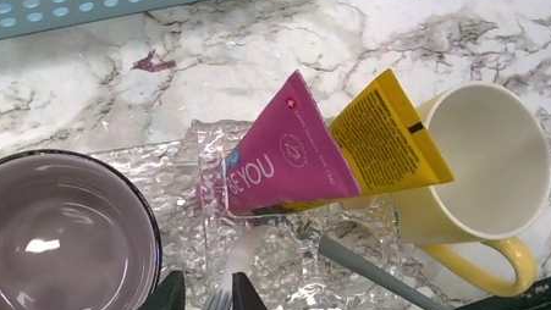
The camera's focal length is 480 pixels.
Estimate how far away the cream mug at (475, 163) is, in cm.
27.9
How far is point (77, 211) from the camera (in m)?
0.263
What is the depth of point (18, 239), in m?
0.263
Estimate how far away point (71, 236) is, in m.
0.269
